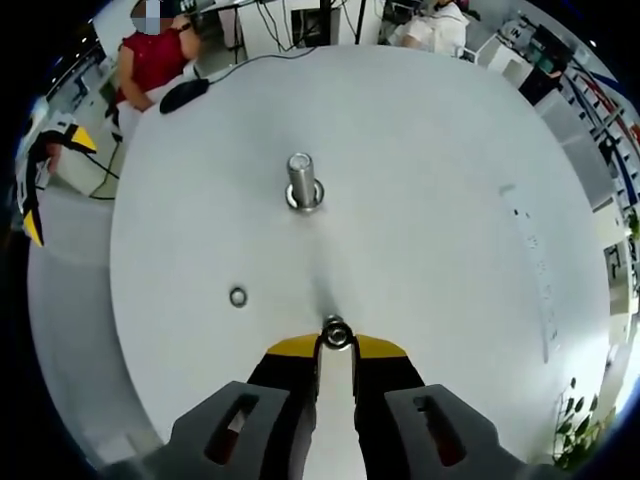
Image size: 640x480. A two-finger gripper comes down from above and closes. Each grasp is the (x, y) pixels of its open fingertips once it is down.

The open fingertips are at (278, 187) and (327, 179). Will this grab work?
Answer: Yes

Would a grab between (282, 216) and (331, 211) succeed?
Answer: No

